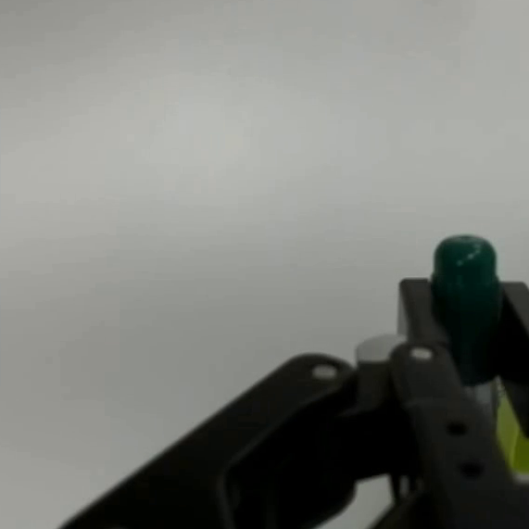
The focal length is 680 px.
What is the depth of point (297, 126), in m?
0.343
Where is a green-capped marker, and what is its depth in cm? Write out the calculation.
Position in the image: (467, 293)
Edge pixels: (459, 235), (479, 383)
Size in pixels = √((479 − 459)² + (383 − 235)²) = 149 px
Real size ≈ 3.5 cm
Depth = focal length × real size / size in pixels = 680 × 3.5 / 149 = 16.0 cm
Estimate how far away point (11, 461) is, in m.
0.299
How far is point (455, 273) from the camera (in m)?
0.155
